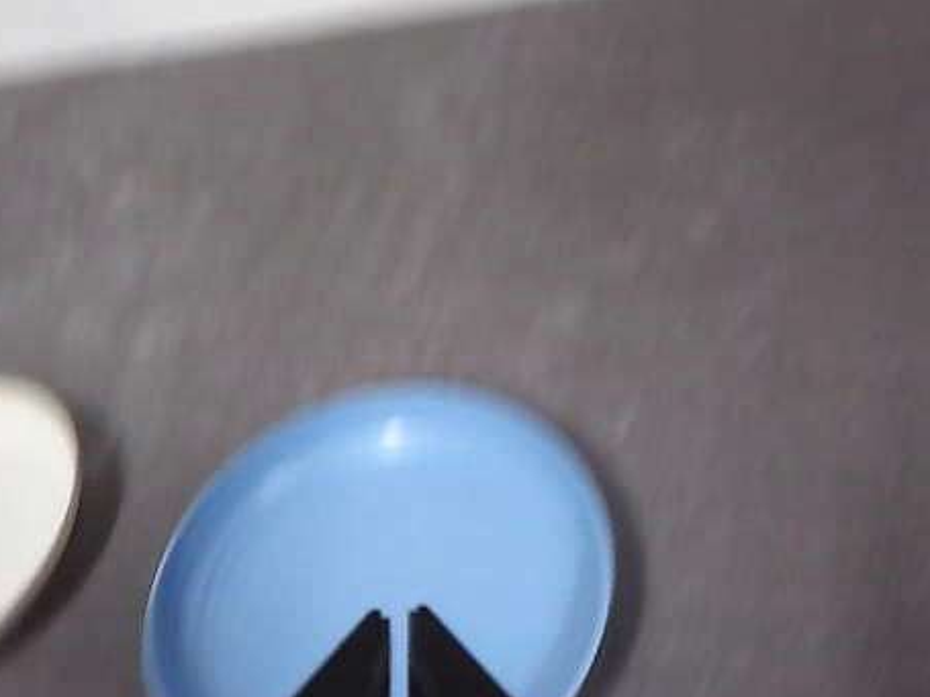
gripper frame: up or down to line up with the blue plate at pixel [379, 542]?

down

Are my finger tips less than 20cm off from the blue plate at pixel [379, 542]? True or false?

false

